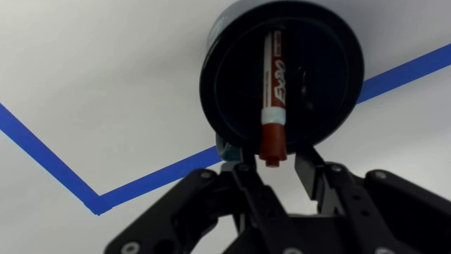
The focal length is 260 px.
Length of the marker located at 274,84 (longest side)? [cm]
10 centimetres.
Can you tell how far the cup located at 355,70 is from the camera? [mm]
162 millimetres.
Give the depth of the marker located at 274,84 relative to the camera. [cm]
18 centimetres.
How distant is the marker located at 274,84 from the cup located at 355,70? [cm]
5 centimetres.
